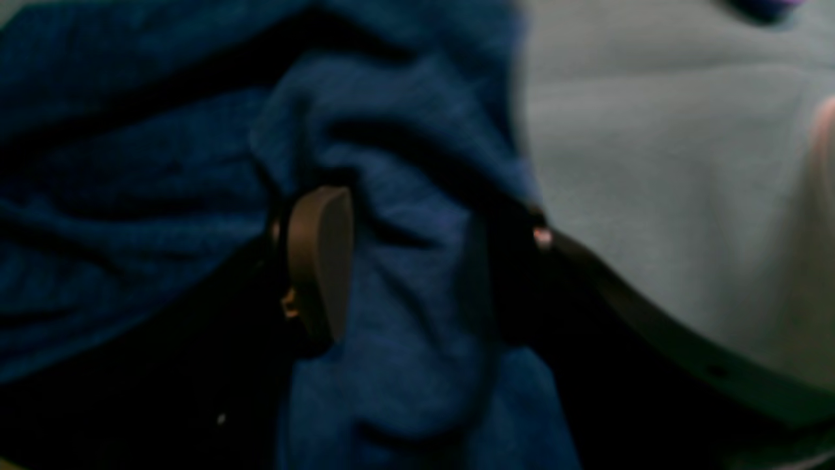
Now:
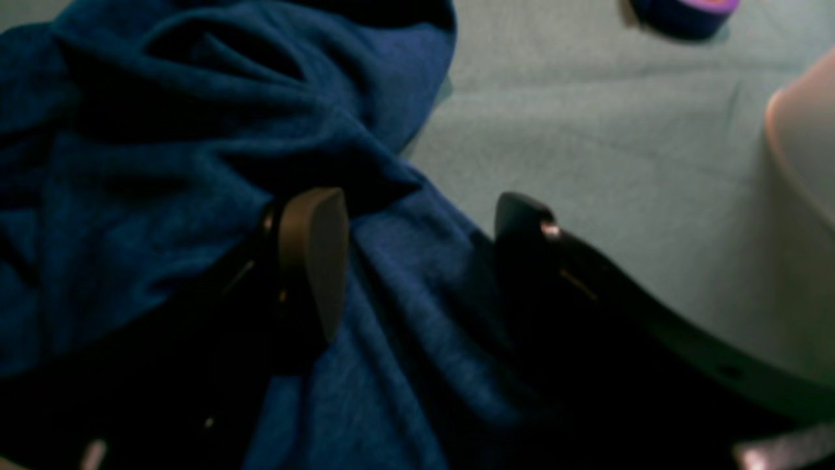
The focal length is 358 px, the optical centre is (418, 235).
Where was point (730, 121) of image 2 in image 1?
[786, 128]
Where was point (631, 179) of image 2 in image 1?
[670, 200]
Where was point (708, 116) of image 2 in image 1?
[763, 123]
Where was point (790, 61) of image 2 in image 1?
out of view
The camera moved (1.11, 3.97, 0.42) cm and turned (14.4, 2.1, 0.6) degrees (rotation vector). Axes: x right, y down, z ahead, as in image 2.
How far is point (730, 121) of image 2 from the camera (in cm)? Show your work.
Same point in image 1: (786, 128)
Lens distortion: small
Without the rotation = (786, 128) rotated by (-14.4, -2.1, -0.6) degrees = (745, 220)
Shift in y = 220 − 121 = 99 px
Pixels from centre = 220 − 235 = -15 px
Depth = (focal length × move down − pixels from centre × move ahead) ÷ shift = (358 × 3.97 − (-15) × 0.42) ÷ 99 = (1421.26 − (-6.3)) ÷ 99 = 1427.56 ÷ 99 = 14.4 cm
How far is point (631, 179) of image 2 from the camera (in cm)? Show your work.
Same point in image 1: (670, 200)
Lens distortion: small
Without the rotation = (670, 200) rotated by (-14.4, -2.1, -0.6) degrees = (652, 288)
Shift in y = 288 − 179 = 109 px
Pixels from centre = 288 − 235 = 53 px
Depth = (focal length × move down − pixels from centre × move ahead) ÷ shift = (358 × 3.97 − 53 × 0.42) ÷ 109 = (1421.26 − 22.26) ÷ 109 = 1399 ÷ 109 = 12.8 cm
